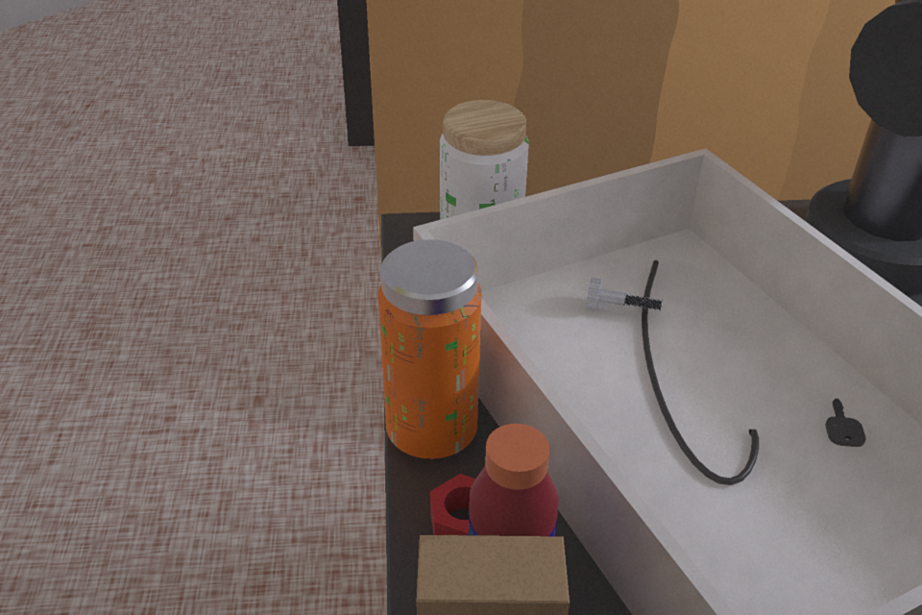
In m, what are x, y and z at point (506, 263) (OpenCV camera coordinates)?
(0.035, -0.034, 0.709)

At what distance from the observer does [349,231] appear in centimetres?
194.1

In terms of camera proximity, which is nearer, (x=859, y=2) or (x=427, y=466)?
(x=427, y=466)

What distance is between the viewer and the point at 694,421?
2.007 feet

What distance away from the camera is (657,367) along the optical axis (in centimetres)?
65.1

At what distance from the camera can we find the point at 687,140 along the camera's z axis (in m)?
1.148

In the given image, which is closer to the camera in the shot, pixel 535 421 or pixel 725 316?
pixel 535 421

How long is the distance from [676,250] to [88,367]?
120.4 cm

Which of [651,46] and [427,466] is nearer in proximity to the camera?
[427,466]

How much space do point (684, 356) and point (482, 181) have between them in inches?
7.72

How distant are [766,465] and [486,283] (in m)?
0.248

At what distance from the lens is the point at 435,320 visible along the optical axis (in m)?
0.510

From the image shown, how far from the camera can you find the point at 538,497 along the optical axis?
0.438 metres

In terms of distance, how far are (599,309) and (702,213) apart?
0.138 m

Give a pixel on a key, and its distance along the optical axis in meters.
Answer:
(844, 428), 0.604 meters

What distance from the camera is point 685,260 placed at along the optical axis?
2.455 feet

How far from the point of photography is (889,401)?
0.628 m

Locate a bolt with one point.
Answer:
[617,297]

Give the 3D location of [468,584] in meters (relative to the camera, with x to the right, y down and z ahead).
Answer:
(0.003, 0.125, 0.413)
